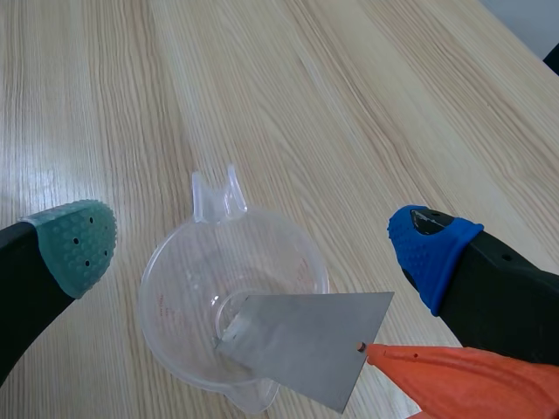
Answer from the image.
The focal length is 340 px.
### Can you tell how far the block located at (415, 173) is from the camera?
I can't see the block here.

### Find the metal sheet. Give the pixel, then the depth in cm.
(306, 349), 13.8 cm

### which one closer to camera, point (397, 106) or point (106, 304)?
Point (106, 304) is closer.

